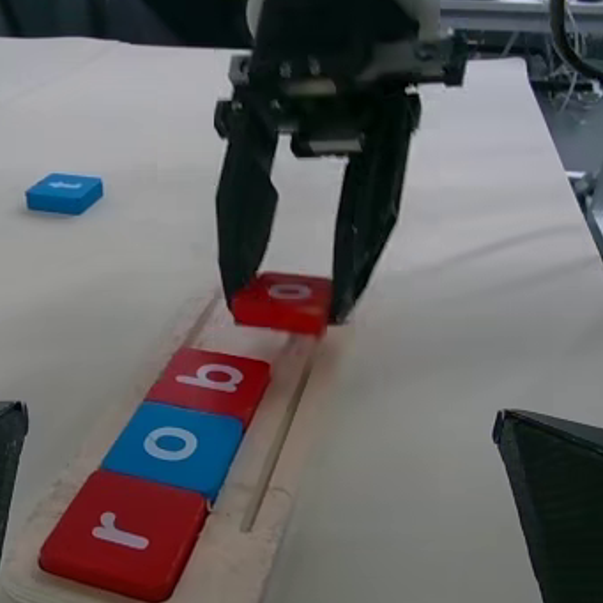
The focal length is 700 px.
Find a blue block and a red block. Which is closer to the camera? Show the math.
Blue block: pixel (175, 446), depth ≈ 20.4 cm
Red block: pixel (126, 534), depth ≈ 17.5 cm
Comparison: 17.5 < 20.4
Closer to the camera: red block
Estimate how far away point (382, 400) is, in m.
0.24
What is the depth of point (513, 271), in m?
0.33
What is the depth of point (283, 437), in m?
0.22
